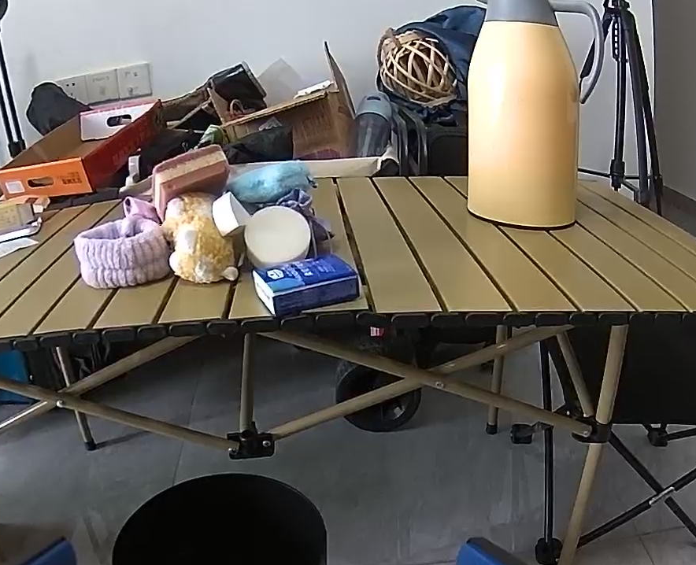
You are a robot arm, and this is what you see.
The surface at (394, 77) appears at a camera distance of 1345 mm.
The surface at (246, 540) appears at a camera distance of 633 mm.
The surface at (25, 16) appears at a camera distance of 1301 mm.
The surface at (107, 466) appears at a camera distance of 1039 mm.
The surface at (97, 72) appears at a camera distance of 1390 mm.
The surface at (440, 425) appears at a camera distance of 1151 mm.
